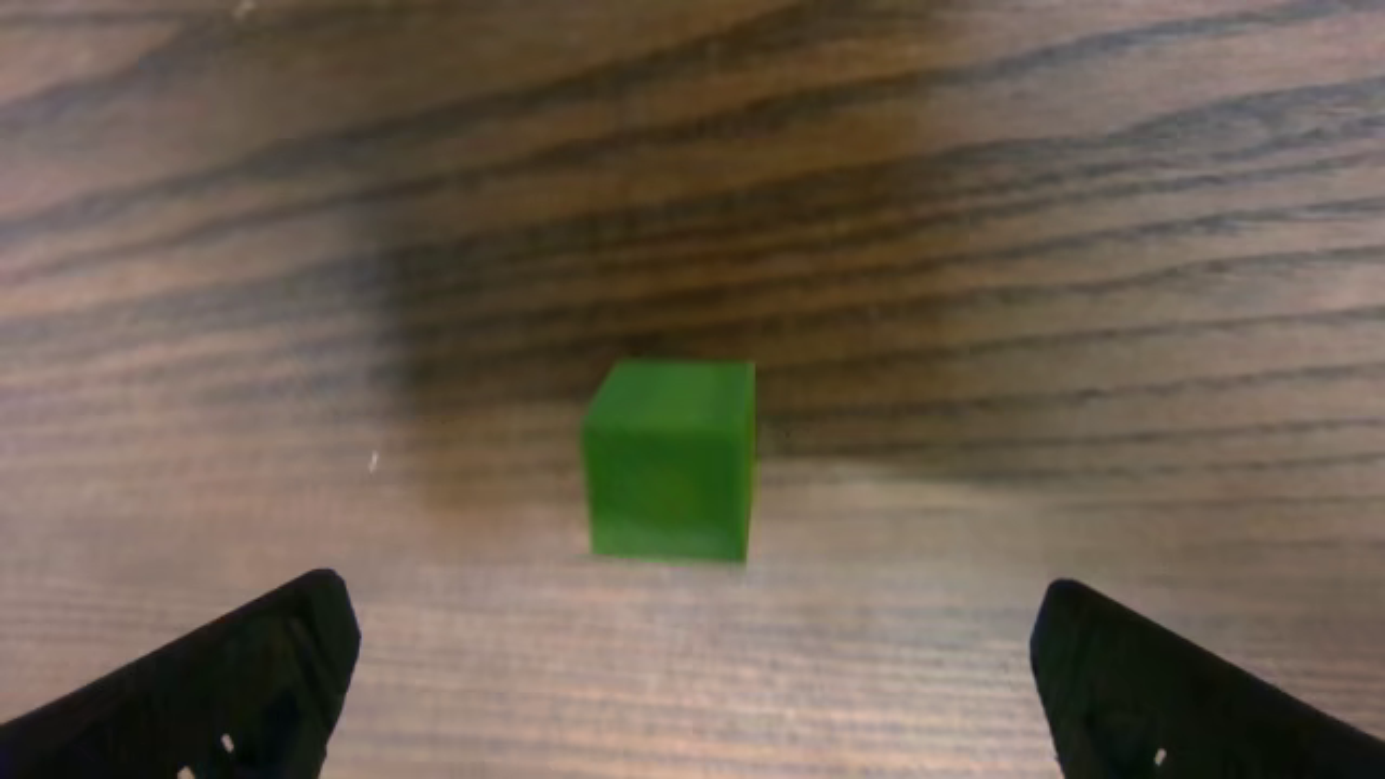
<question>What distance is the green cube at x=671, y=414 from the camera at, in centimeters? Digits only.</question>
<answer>11.2</answer>
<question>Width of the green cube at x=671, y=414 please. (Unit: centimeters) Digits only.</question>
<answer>2.6</answer>
